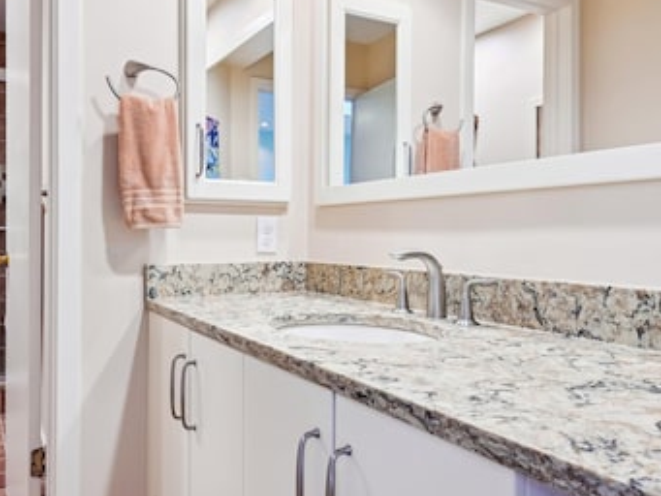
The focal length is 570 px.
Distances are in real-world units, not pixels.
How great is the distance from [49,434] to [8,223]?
0.84 metres

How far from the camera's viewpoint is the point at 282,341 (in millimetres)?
1027

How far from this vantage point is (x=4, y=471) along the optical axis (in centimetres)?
225

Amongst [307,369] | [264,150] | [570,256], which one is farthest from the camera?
[264,150]

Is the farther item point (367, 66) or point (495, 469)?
point (367, 66)

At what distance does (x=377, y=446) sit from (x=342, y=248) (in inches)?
42.8

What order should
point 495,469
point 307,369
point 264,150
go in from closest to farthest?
point 495,469, point 307,369, point 264,150

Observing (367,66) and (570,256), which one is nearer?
(570,256)

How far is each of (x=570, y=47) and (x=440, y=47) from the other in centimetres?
39

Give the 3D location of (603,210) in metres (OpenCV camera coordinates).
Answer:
(0.50, -0.07, 1.13)

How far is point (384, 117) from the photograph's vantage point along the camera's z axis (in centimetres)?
168

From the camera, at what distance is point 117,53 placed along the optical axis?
157 centimetres

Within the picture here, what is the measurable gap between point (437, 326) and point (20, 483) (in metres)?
1.39

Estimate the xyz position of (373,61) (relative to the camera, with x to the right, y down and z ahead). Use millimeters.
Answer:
(118, -556, 1705)

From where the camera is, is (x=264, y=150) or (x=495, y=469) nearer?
(x=495, y=469)

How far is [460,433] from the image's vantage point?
0.64m

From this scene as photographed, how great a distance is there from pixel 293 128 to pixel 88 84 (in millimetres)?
676

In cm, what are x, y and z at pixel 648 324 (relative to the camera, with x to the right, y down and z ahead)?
(53, 13, 105)

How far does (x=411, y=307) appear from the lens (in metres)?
1.55

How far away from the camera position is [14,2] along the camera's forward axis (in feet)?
6.06

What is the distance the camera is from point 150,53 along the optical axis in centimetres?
162

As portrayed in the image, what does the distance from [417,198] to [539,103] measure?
1.31ft

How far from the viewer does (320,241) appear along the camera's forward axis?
1909mm
